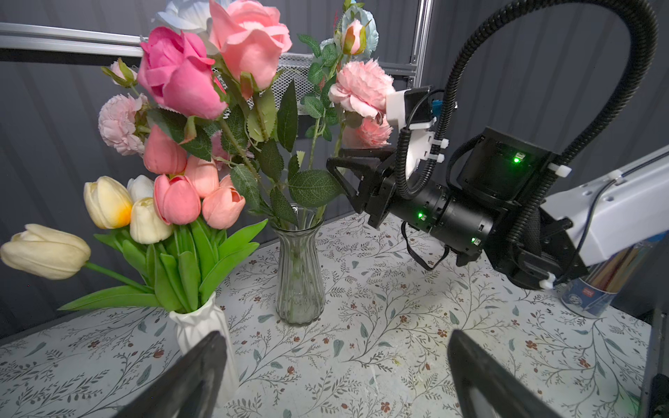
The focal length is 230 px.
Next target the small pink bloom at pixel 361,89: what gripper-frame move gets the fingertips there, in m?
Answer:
Looks like 0.03 m right, 0.08 m up and 0.21 m forward.
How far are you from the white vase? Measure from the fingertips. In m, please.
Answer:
The gap is 0.26 m.
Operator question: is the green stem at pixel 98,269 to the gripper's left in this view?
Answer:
yes
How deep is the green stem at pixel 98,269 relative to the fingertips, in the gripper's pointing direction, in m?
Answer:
0.10 m or so.
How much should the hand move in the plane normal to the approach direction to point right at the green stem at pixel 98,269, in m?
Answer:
In the gripper frame, pointing the fingers straight at the green stem at pixel 98,269 calls for a shift of 0.21 m left and 0.05 m down.
